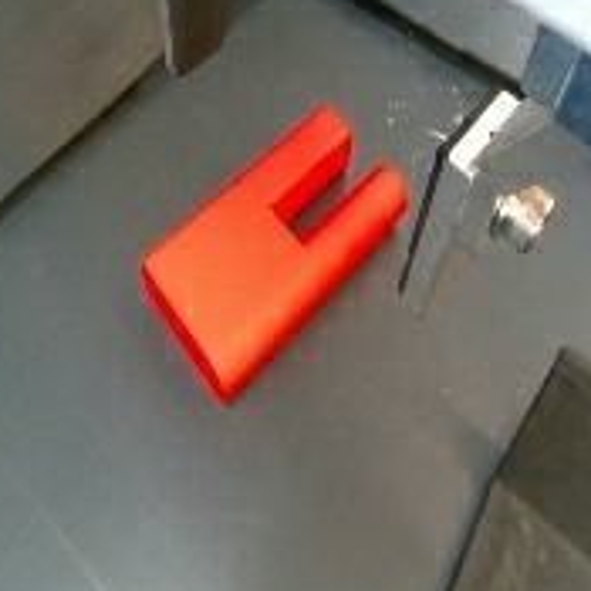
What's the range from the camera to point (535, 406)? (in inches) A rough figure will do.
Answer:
about 7 inches
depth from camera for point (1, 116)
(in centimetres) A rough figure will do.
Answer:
about 21 centimetres
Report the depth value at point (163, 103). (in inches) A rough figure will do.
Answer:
about 10 inches
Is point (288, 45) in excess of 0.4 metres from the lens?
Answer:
no
